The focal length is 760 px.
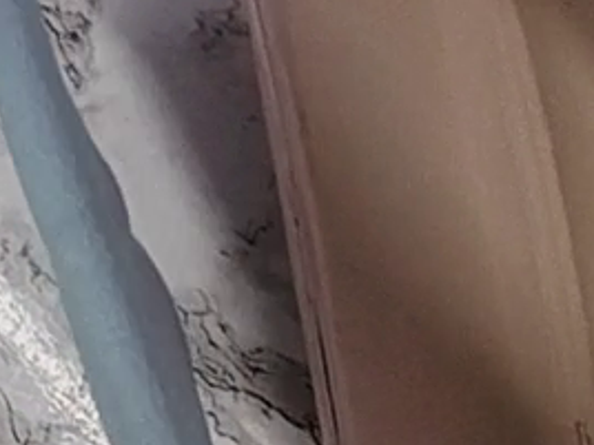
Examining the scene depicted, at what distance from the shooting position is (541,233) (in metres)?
0.176

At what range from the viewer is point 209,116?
19.7cm

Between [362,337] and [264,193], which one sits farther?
[264,193]

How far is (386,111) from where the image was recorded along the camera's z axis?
0.588ft

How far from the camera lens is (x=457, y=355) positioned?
0.172 meters

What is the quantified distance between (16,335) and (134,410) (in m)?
0.114

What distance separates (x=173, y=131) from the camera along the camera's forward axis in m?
0.197

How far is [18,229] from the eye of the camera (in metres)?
0.196

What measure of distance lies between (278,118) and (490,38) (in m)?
0.057

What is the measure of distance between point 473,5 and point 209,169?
0.258ft

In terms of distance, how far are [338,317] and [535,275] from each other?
50 mm

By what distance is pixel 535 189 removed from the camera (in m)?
0.177

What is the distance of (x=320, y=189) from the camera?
170 mm

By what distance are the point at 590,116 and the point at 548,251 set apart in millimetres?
34

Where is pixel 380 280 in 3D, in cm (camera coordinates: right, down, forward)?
(1.9, 1.3, 17.1)

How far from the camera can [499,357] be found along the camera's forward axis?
0.174 meters

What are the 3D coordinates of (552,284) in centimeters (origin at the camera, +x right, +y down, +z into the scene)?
(6.1, 1.5, 17.5)

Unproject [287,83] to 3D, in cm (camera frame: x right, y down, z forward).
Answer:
(-0.2, -3.1, 17.1)

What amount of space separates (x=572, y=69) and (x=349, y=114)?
53 mm
